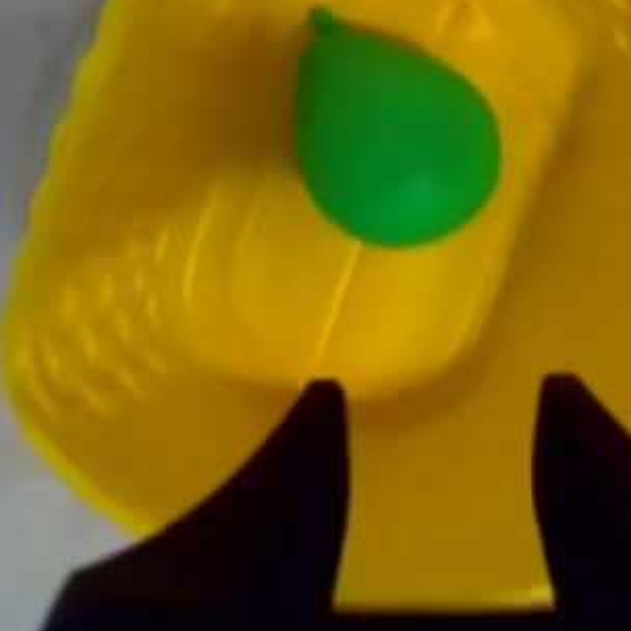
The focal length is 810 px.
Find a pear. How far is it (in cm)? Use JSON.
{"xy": [395, 121], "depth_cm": 23.9}
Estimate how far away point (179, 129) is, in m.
0.255
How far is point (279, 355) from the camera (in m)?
0.303
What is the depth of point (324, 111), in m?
0.249
